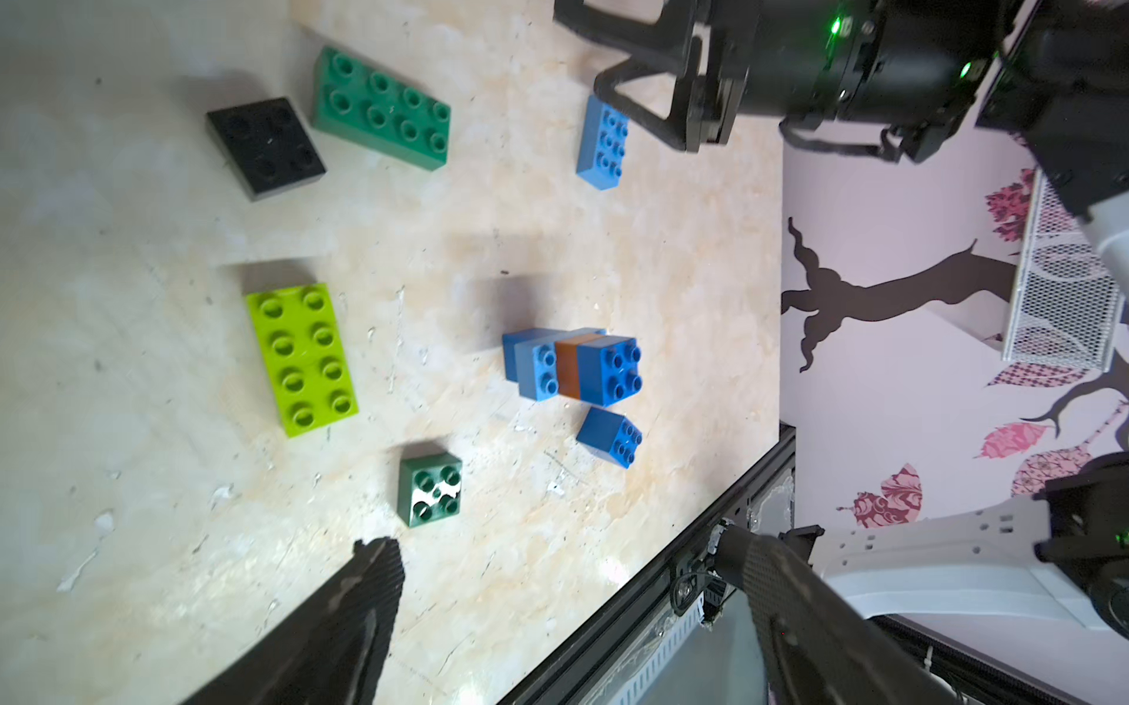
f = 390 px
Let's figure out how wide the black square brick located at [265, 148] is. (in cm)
3.3
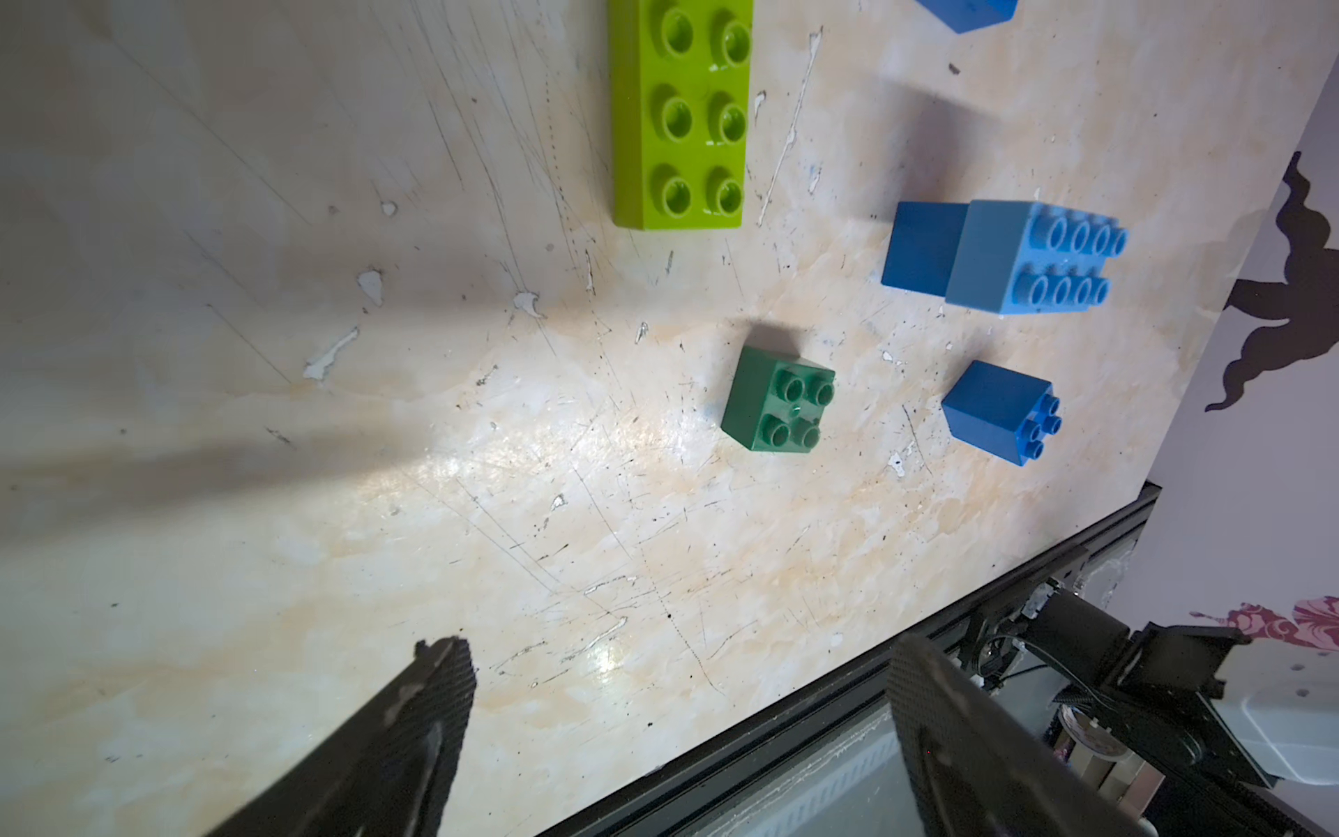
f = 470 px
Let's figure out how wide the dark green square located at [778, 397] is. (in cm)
3.7
